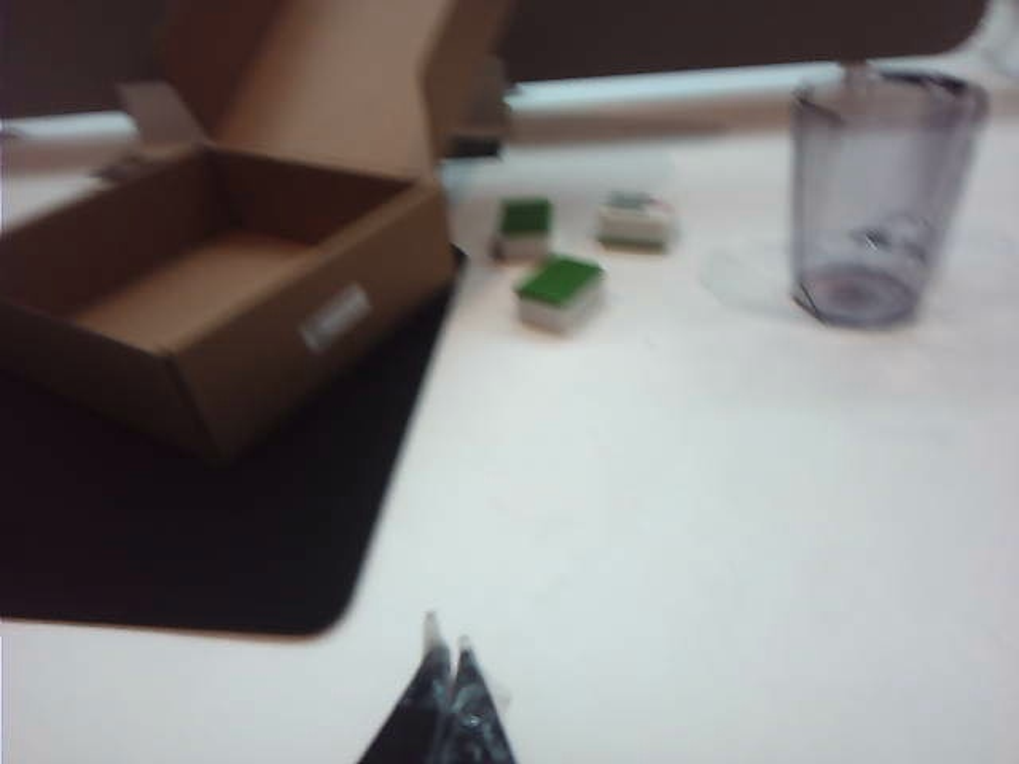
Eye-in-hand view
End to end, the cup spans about 12.4 cm.
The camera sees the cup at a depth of 32.0 cm.
